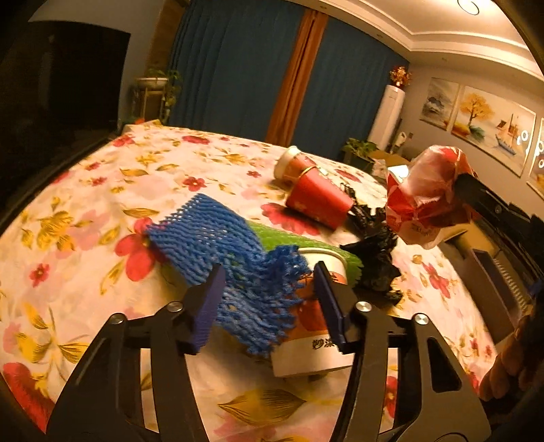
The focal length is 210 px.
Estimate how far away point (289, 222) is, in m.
0.280
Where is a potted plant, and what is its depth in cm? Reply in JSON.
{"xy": [356, 151], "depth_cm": 124.7}
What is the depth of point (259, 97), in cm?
255.1
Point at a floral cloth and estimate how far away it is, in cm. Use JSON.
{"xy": [104, 204], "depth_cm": 20.3}
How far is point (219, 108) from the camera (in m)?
2.570
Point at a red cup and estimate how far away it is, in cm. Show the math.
Location: (316, 197)
Endpoints: (295, 183), (348, 211)
Apparent size = sqrt((348 - 295)^2 + (211 - 183)^2) = 60 px
True size ≈ 8.1 cm
Distance = focal length * true size / apparent size = 210 * 8.1 / 60 = 28.4 cm
